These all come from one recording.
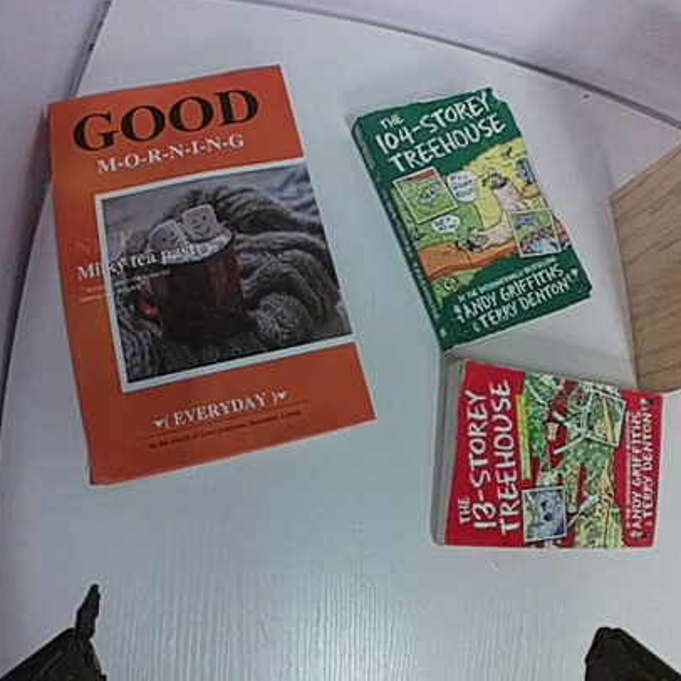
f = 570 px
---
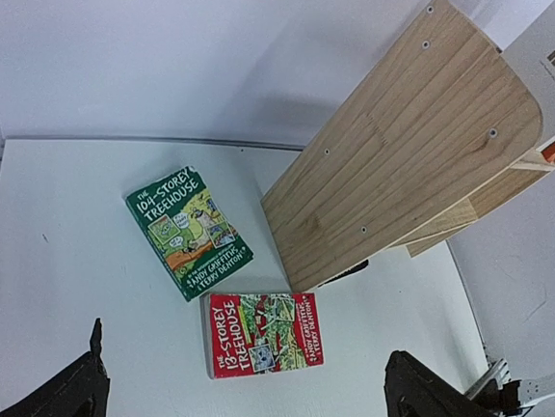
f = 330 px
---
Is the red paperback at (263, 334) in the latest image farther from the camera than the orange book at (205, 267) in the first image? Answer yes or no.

yes

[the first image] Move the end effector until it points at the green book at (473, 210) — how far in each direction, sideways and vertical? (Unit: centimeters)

right 9.5 and up 2.3

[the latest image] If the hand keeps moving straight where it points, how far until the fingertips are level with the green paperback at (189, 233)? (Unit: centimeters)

39.2

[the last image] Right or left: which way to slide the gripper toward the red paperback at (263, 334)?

right

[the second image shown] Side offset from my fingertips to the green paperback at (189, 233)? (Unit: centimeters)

left 9.8

